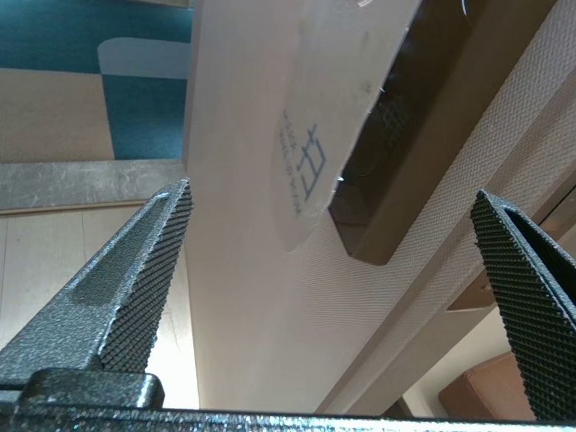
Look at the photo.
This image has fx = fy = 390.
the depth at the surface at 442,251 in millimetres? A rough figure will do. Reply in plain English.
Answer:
About 170 mm from the camera.
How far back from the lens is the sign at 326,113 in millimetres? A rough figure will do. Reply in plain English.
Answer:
I'd estimate 152 mm.
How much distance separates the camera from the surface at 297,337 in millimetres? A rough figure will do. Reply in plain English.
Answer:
I'd estimate 321 mm.
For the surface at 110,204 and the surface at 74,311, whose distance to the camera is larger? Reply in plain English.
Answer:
The surface at 110,204 is deeper.
